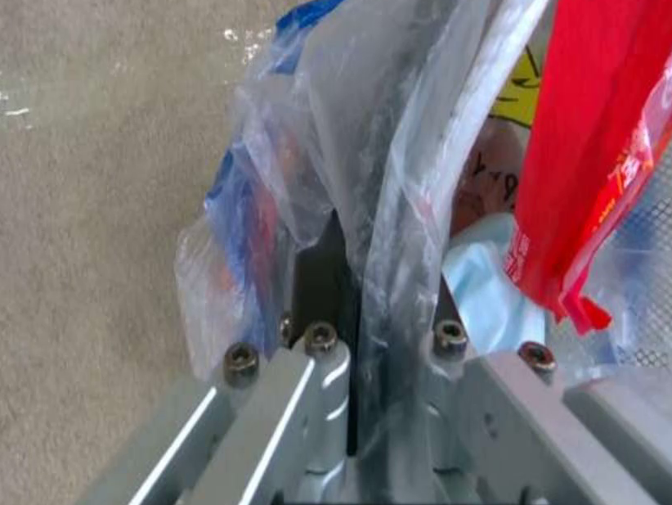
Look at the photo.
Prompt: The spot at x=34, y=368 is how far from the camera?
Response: The camera sees the spot at x=34, y=368 at a depth of 35.6 centimetres.

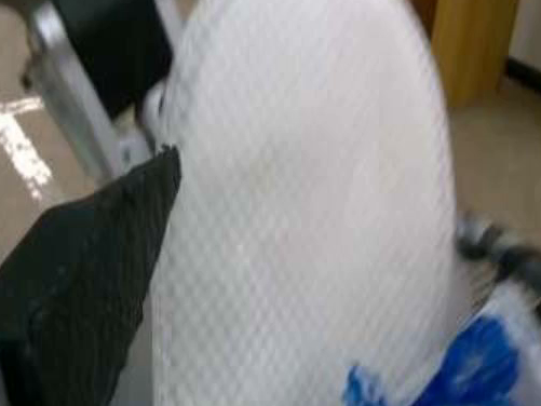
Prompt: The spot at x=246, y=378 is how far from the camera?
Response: The camera sees the spot at x=246, y=378 at a depth of 18.1 centimetres.

